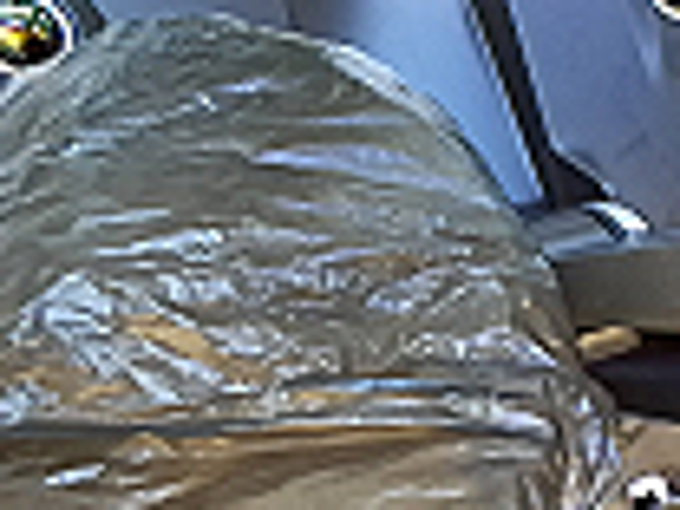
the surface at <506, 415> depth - 5.1 inches
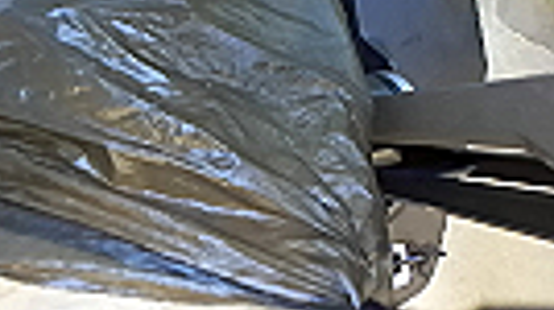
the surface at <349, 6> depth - 19.3 inches
